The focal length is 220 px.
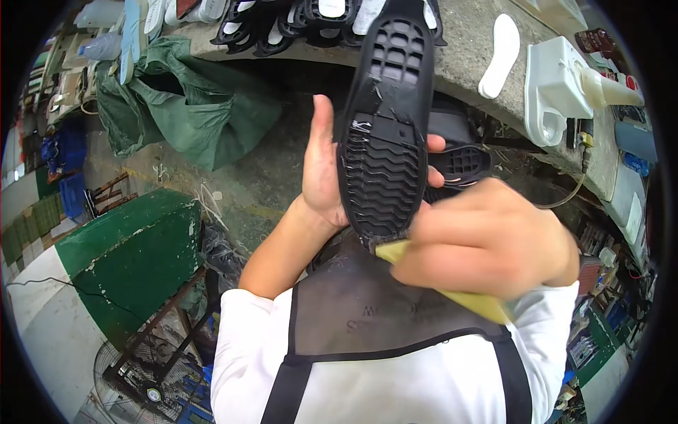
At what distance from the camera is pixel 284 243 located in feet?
0.854

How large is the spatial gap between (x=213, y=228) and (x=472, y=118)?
156.8 centimetres

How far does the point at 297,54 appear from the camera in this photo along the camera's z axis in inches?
11.20

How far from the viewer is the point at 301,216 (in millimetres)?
238

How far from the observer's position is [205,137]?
0.516 m

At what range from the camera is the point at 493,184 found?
10.5 cm

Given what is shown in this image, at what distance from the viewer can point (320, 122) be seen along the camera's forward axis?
0.179m

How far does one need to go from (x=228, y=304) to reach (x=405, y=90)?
0.346m

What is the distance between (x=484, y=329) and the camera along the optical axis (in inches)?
6.42

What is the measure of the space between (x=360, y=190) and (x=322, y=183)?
39 millimetres

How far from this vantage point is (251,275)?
11.84 inches

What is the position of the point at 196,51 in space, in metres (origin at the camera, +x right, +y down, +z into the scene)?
(-0.274, -0.337, 0.279)

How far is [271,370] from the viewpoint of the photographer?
16.7 cm

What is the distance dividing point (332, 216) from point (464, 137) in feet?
0.984

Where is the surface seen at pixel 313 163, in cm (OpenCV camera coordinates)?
(-1.5, -4.9, 19.2)

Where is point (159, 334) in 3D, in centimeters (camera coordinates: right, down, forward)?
(-134.3, 92.0, 111.9)

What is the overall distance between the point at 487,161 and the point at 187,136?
0.748 metres
